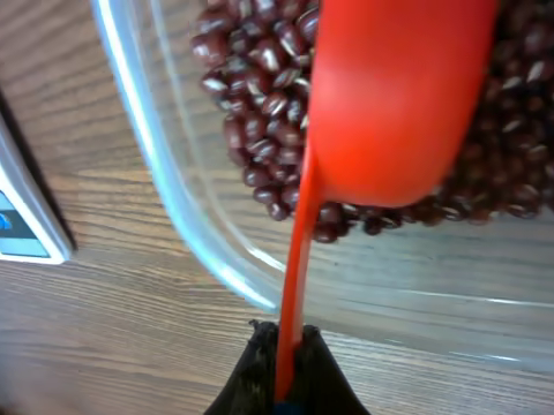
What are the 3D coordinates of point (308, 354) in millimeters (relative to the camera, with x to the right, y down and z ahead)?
(6, 29, 74)

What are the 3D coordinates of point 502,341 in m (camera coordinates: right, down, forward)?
(0.099, 0.059, 0.158)

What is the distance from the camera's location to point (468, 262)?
0.149 meters

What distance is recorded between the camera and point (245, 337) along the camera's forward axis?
23.5 centimetres

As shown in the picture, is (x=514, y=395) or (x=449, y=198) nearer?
(x=449, y=198)

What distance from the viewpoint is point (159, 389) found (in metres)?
0.317

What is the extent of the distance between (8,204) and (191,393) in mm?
188

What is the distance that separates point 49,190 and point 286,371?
0.246 m

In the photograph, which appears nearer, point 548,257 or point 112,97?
point 548,257

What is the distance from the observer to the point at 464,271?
151 mm

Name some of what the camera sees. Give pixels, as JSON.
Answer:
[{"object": "dark red-brown beans", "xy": [254, 104]}, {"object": "red scoop", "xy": [394, 104]}, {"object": "clear plastic tub", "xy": [186, 231]}]

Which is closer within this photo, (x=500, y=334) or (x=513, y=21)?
(x=513, y=21)

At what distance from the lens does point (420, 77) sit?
0.080 m

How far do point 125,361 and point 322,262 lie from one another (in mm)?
229

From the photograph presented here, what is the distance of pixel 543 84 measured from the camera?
0.309 feet

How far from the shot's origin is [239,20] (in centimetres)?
10.6

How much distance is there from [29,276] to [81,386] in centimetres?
13.9

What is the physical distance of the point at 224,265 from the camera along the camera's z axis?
10.1 centimetres
